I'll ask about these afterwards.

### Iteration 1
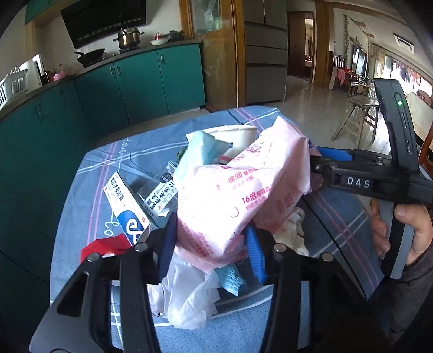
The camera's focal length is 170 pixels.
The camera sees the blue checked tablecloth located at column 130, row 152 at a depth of 35.1 cm.
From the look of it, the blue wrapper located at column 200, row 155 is 14.2 cm from the camera.
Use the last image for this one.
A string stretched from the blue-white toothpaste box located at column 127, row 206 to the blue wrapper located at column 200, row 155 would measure 12.9 cm.

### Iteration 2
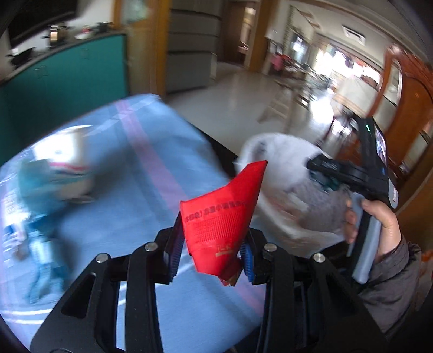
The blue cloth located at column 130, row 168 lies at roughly 23.1 cm from the camera.

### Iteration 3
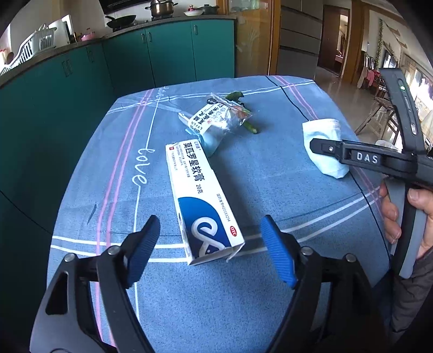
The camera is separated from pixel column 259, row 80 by 38.5 cm.
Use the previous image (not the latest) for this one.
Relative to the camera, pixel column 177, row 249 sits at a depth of 8.4 cm.
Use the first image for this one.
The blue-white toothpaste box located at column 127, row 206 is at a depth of 19.8 cm.

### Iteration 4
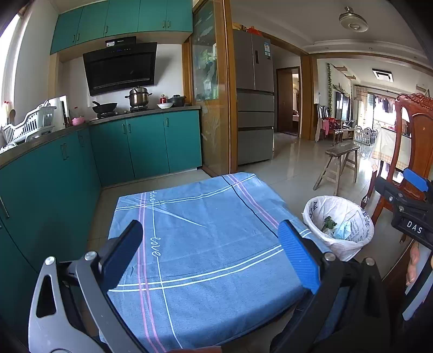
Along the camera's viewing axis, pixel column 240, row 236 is 39.1 cm out.
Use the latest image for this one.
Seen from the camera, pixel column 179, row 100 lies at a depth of 186.9 cm.
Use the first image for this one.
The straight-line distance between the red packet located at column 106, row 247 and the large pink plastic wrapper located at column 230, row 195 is 16.6 cm.
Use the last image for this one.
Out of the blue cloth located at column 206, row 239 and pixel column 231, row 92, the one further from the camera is pixel column 231, row 92.
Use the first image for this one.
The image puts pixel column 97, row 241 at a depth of 16.1 cm.
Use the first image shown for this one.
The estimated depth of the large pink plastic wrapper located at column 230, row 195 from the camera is 9.8 cm.
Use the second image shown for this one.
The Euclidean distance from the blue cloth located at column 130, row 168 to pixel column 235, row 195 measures 19.6 cm.
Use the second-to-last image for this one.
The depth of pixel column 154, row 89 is 39.2 cm.
